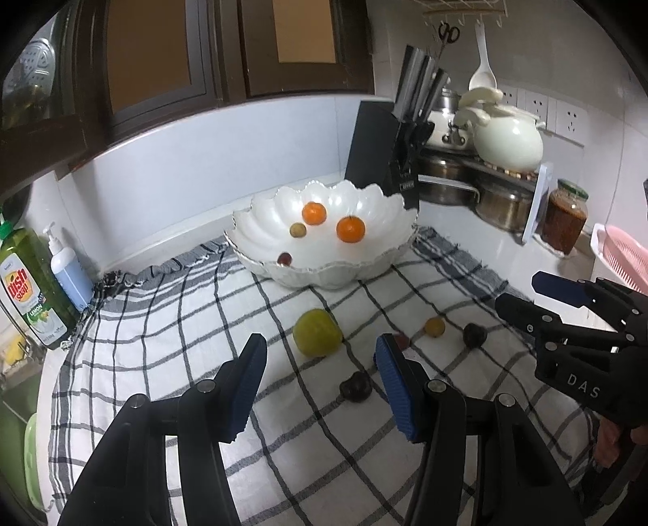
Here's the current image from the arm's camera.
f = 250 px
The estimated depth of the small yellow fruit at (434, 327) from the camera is twenty-four centimetres.
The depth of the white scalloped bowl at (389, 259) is twenty-eight centimetres.
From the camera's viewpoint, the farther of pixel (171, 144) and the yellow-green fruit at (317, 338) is pixel (171, 144).
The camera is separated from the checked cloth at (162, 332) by twenty-eight centimetres.
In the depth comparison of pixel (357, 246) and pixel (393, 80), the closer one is pixel (357, 246).
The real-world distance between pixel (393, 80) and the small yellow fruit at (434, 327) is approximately sixty-two centimetres.
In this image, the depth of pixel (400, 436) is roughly seventeen centimetres.
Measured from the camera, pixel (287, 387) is twenty-two centimetres away.
